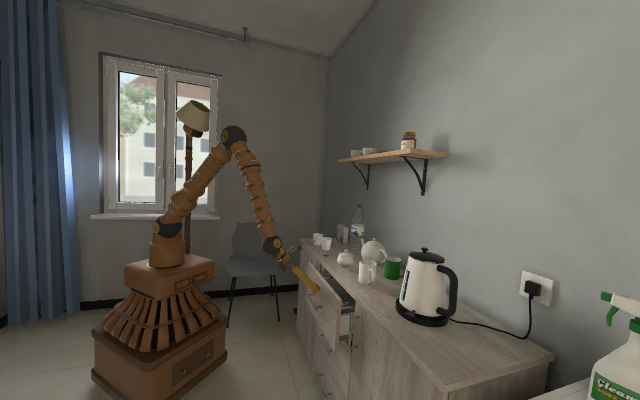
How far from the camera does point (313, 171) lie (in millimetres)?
2651

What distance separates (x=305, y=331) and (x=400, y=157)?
4.375 ft

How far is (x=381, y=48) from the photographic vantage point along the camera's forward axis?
5.431 feet

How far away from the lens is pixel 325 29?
6.962ft

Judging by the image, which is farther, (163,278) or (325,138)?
(325,138)

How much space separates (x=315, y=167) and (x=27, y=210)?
2331 millimetres

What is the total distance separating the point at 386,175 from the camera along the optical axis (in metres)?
1.547

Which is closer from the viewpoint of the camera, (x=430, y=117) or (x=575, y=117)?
(x=575, y=117)

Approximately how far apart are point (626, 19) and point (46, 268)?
333.7cm

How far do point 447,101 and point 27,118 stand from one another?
2778mm

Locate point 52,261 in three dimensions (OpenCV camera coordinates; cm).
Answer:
(-207.9, 47.8, 185.9)

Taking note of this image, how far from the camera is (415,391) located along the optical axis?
66.8cm

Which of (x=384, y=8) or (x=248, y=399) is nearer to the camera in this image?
(x=248, y=399)

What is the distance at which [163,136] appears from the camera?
2200 millimetres

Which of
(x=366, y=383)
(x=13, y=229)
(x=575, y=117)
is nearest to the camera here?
(x=575, y=117)

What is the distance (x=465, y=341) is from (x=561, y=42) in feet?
3.128

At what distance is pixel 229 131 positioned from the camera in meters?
1.114

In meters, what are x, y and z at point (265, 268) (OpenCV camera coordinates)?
(-0.484, 0.608, 2.124)

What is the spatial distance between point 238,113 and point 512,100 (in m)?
2.164

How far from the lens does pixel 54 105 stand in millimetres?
1769

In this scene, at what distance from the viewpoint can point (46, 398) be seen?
1288mm

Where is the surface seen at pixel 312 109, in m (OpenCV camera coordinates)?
(-0.081, -0.976, 2.580)

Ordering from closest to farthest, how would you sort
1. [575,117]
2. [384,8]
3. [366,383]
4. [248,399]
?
[575,117] → [366,383] → [248,399] → [384,8]
